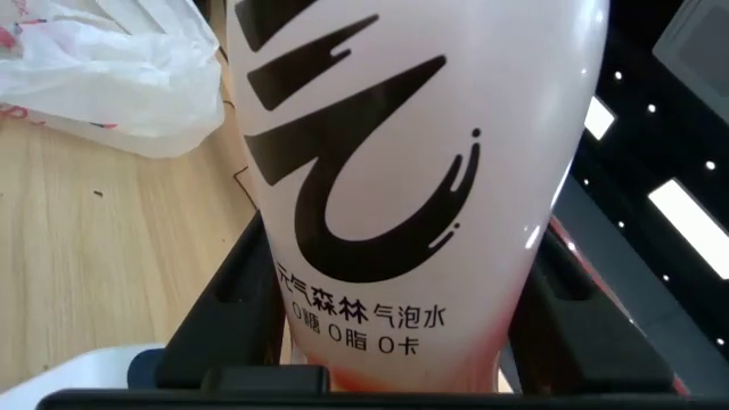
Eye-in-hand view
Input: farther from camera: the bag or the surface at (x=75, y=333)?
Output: the bag
